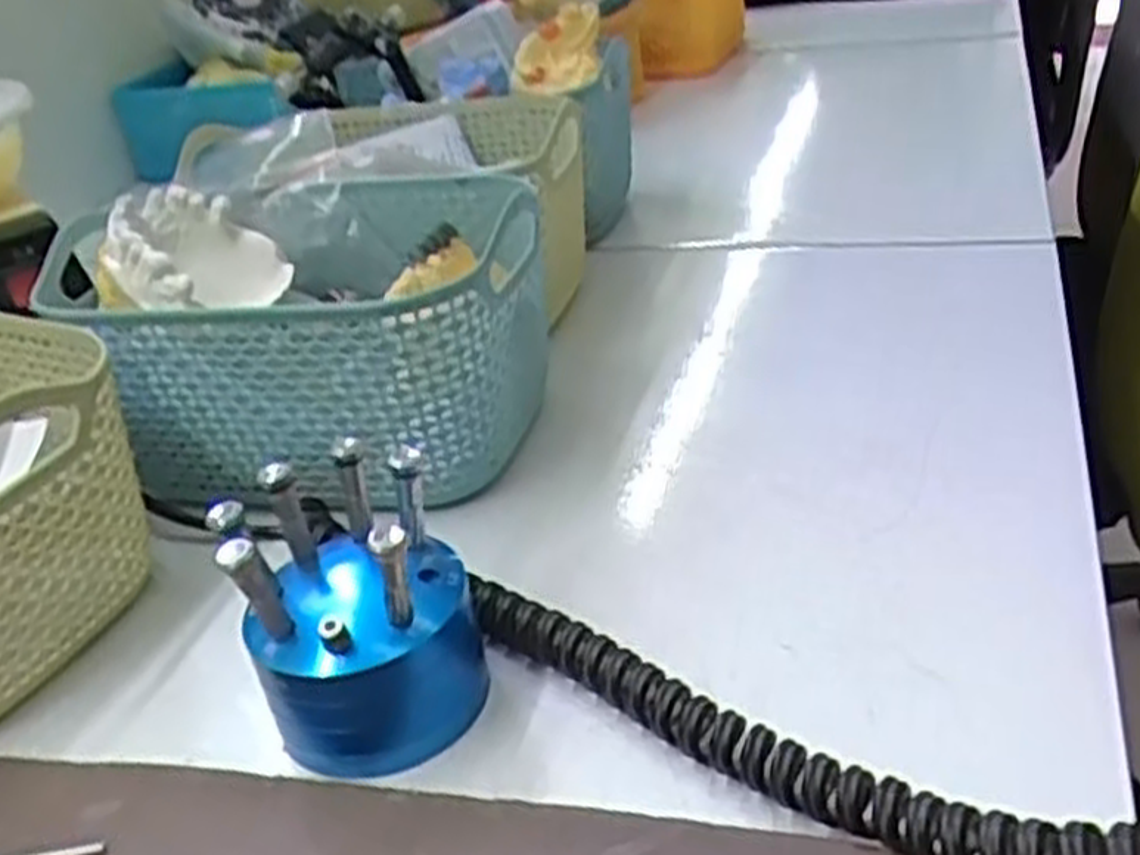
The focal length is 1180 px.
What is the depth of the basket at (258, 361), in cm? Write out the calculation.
Edges: (29, 306), (541, 273)
Actual size ≈ 18.8 cm
Size in the image = √((541 − 29)² + (306 − 273)²) = 513 px
Distance from the camera = focal length × actual size / size in the image = 1180 × 18.8 / 513 = 43.2 cm
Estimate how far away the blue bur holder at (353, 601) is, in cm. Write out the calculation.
Edges: (282, 463), (390, 776)
Actual size ≈ 8.7 cm
Size in the image = √((390 − 282)² + (776 − 463)²) = 331 px
Distance from the camera = focal length × actual size / size in the image = 1180 × 8.7 / 331 = 31.0 cm
